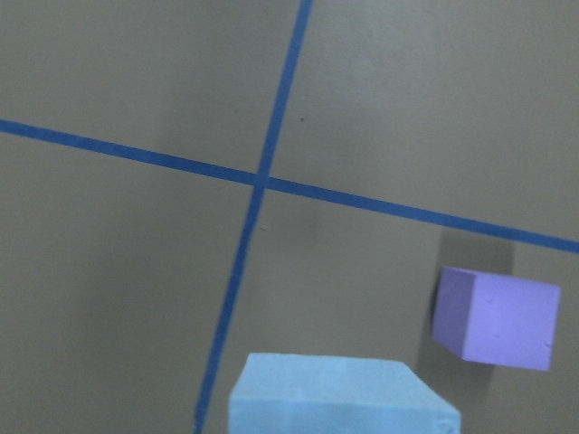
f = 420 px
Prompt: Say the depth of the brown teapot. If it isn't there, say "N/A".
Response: N/A

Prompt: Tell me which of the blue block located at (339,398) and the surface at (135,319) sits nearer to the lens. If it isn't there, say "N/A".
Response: The blue block located at (339,398).

